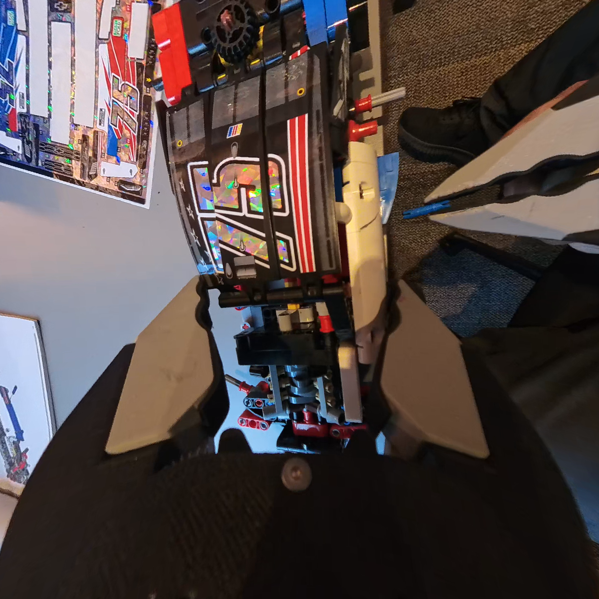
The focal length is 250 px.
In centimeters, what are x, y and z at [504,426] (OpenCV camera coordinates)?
(5.1, 3.1, 6.2)

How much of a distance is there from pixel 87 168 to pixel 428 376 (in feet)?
0.926

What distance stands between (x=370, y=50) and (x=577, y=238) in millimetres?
146

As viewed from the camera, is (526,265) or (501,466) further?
(526,265)

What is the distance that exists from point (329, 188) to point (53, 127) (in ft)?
0.869

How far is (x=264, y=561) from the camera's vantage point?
0.131 feet

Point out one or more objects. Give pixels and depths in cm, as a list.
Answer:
- lego car (275, 226): 10.1 cm
- table (81, 259): 22.7 cm
- instruction booklet (19, 398): 28.7 cm
- sticker sheet (74, 90): 19.7 cm

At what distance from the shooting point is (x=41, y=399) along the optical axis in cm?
27.6

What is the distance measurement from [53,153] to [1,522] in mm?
404

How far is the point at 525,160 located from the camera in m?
0.124

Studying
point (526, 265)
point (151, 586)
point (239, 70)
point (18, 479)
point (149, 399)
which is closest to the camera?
point (151, 586)

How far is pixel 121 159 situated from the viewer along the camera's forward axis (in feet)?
0.644

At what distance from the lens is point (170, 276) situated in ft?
0.664

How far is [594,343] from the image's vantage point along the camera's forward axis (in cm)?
26.3

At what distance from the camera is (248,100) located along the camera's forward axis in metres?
0.101

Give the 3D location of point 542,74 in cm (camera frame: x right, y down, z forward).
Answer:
(39.1, -36.1, 40.3)

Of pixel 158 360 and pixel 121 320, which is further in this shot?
pixel 121 320

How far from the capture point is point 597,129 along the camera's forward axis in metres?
0.117
